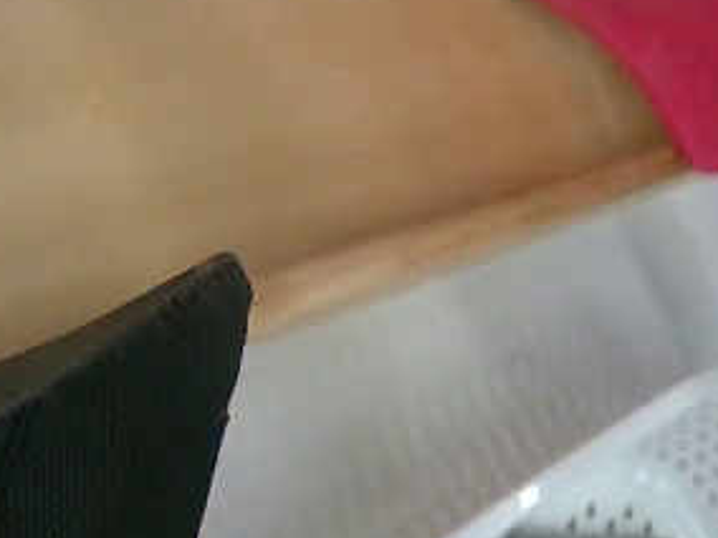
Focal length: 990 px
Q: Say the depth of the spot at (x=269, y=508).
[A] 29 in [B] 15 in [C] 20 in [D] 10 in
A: B
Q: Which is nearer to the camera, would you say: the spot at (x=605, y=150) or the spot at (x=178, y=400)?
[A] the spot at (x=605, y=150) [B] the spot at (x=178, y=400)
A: B
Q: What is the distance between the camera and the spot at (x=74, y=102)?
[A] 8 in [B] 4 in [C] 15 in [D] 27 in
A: C
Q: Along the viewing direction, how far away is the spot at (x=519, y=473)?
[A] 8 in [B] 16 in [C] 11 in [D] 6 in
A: B
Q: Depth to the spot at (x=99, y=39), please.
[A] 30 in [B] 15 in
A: B
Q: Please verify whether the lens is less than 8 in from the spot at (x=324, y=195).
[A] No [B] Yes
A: A
